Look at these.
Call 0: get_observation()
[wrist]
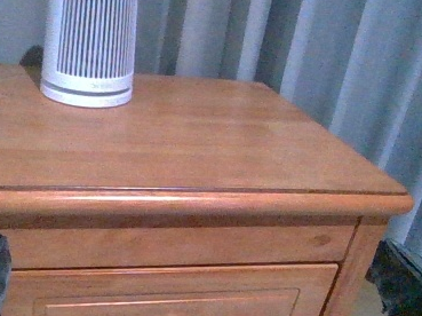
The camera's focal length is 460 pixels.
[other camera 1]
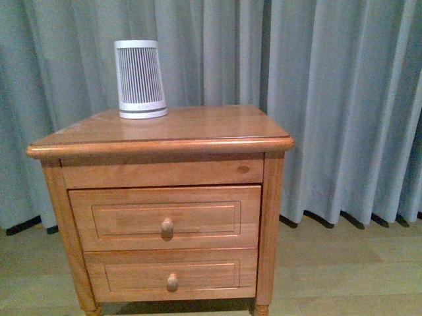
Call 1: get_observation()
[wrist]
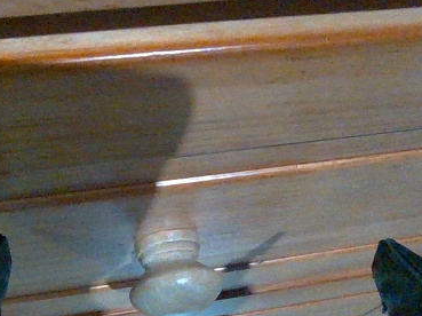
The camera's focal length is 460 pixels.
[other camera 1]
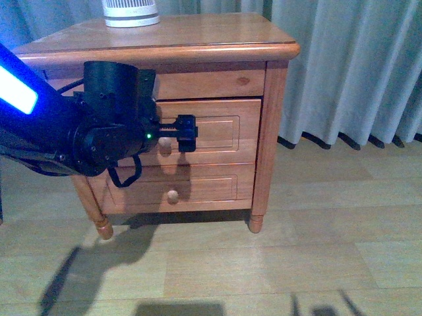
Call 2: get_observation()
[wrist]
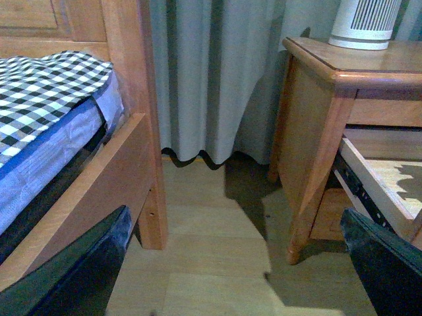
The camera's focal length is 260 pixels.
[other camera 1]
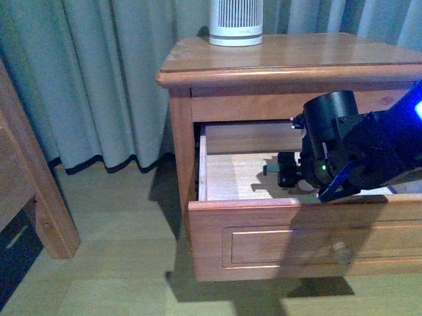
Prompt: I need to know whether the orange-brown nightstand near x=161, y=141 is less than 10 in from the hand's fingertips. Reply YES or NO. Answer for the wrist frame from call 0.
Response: NO

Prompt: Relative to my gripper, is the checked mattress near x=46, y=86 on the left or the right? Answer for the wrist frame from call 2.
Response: Left

